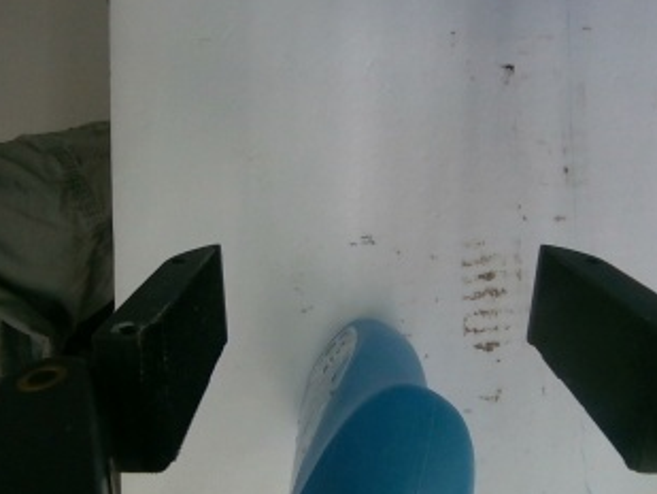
Range to point x=243, y=307?
[a] 12 inches [b] 20 inches
a
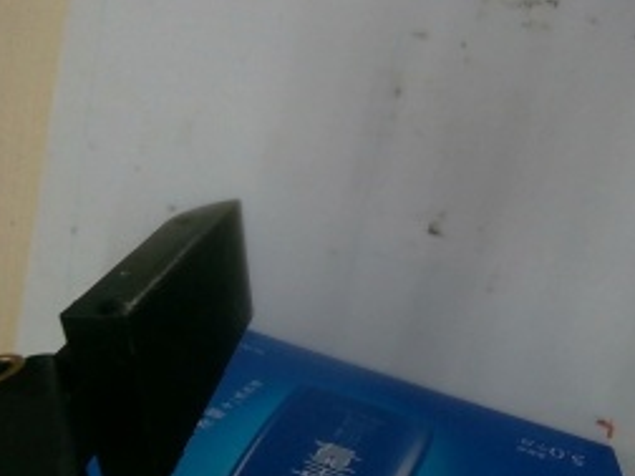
Range to point x=406, y=285?
[a] 3 inches [b] 12 inches [c] 6 inches [d] 2 inches
b
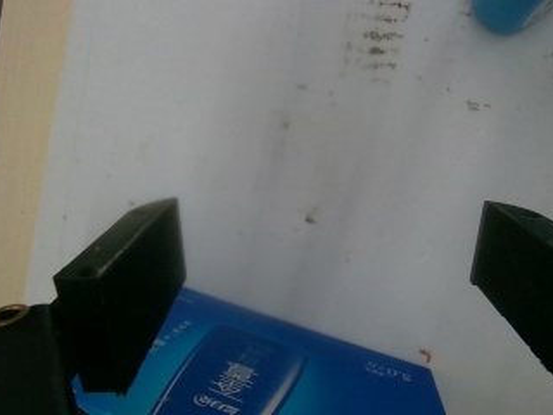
Range to the blue box seen at x=261, y=367?
[a] 6 inches [b] 9 inches
b
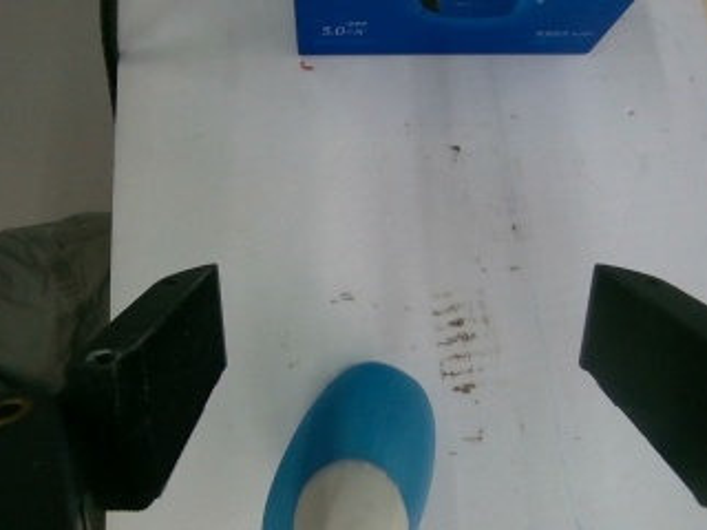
Range to point x=659, y=65?
[a] 16 inches [b] 23 inches
a
